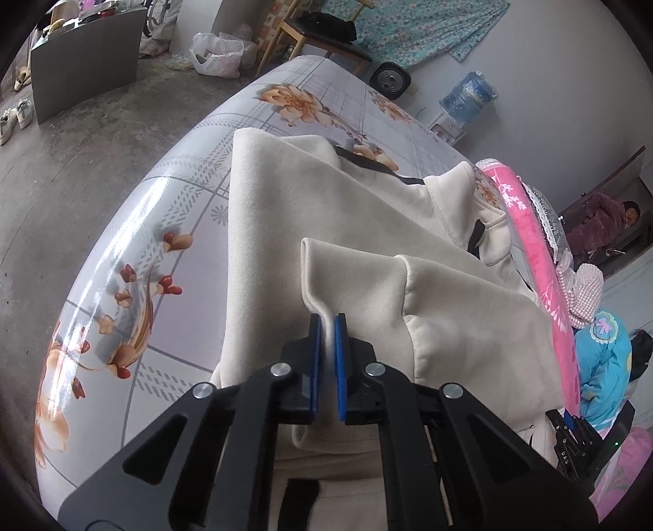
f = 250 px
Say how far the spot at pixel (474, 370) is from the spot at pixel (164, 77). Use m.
It's about 1.486 metres.
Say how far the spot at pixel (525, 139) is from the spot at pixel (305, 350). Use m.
It's about 2.419 metres.
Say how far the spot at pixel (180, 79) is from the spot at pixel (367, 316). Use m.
It's about 1.379 metres.
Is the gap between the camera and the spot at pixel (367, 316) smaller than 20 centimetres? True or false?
True.
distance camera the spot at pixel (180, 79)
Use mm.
Around 829 millimetres.
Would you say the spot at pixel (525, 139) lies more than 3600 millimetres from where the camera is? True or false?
False.
